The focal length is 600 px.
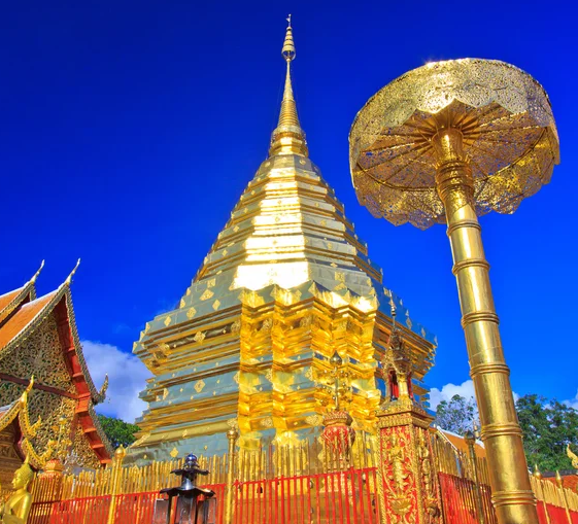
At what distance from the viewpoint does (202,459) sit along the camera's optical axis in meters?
6.30

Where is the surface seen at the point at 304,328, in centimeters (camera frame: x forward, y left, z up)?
(1014, -26, -113)

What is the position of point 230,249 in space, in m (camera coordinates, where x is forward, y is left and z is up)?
(12.47, 1.22, 0.26)

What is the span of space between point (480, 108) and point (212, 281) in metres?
6.92

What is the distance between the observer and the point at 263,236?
40.4 ft

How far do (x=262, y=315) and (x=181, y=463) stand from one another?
4645mm

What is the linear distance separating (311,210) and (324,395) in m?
5.12

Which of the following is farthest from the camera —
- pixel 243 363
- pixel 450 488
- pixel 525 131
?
pixel 243 363

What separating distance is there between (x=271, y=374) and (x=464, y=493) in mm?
4999

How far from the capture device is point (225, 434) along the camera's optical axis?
9.05 meters

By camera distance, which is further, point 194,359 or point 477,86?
point 194,359

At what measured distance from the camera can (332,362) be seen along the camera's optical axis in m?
6.89

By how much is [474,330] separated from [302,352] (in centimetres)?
523

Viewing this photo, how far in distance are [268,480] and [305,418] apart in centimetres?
368

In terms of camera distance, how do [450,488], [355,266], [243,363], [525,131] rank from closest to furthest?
[450,488]
[525,131]
[243,363]
[355,266]

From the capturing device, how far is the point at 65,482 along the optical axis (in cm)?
770

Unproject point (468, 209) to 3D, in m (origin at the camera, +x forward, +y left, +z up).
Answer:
(5.56, -1.66, 0.49)

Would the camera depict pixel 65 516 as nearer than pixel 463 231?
No

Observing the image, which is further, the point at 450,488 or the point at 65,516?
the point at 65,516

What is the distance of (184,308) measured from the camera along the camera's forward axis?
447 inches

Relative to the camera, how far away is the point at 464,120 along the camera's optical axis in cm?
605

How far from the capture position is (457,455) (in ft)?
17.1

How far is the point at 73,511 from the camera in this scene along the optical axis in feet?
23.7
